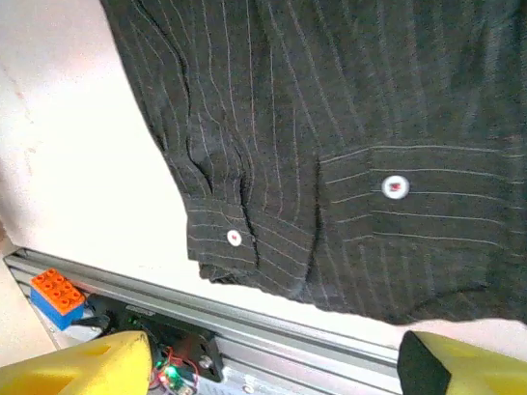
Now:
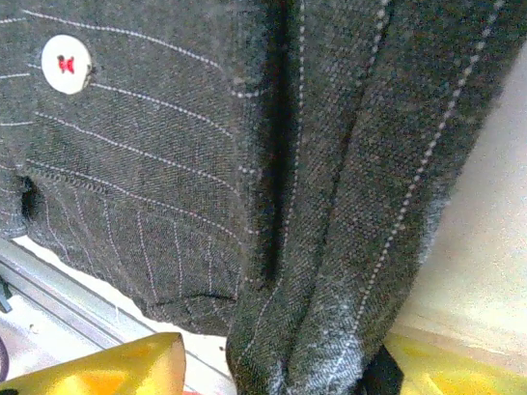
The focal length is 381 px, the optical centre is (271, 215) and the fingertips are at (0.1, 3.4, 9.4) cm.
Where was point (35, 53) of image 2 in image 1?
[377, 185]
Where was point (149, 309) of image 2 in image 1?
[403, 317]
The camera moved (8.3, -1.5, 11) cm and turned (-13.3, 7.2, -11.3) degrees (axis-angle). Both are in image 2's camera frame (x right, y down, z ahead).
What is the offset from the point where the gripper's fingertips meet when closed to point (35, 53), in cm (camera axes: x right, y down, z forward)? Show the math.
In image 1: (377, 185)
Lens distortion: small
With the camera's turn undone = (377, 185) rotated by (13.3, -7.2, 11.3) degrees = (343, 113)
Shift in x = 343 - 35 = 308 px
Pixels from centre = 343 - 271 = 72 px
Depth = (focal length × move right - pixels from centre × move ahead) / shift = (381 × 8.3 - 72 × 11) / 308 = (3162.3 - 792) / 308 = 2370.3 / 308 = 7.7 cm
Right of the camera = (x - centre x) × depth / focal length = (35 - 271) × 7.7 / 381 = -4.8 cm
Down from the camera = (y - centre y) × depth / focal length = (53 - 215) × 7.7 / 381 = -3.3 cm
Offset = (right, down, depth) - fingertips = (-4.8, -3.3, 7.7) - (0.1, 3.4, 9.4) = (-4.9, -6.7, -1.7) cm
Between the fingers? no
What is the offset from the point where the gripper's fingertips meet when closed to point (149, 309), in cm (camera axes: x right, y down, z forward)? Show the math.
In image 1: (403, 317)
Lens distortion: small
With the camera's turn undone = (403, 317) rotated by (13.3, -7.2, 11.3) degrees = (335, 242)
Shift in x = 335 - 149 = 186 px
Pixels from centre = 335 - 271 = 64 px
Depth = (focal length × move right - pixels from centre × move ahead) / shift = (381 × 8.3 - 64 × 11) / 186 = (3162.3 - 704) / 186 = 2458.3 / 186 = 13.2 cm
Right of the camera = (x - centre x) × depth / focal length = (149 - 271) × 13.2 / 381 = -4.2 cm
Down from the camera = (y - centre y) × depth / focal length = (309 - 215) × 13.2 / 381 = 3.3 cm
Offset = (right, down, depth) - fingertips = (-4.2, 3.3, 13.2) - (0.1, 3.4, 9.4) = (-4.3, -0.1, 3.8) cm
Between the fingers? no
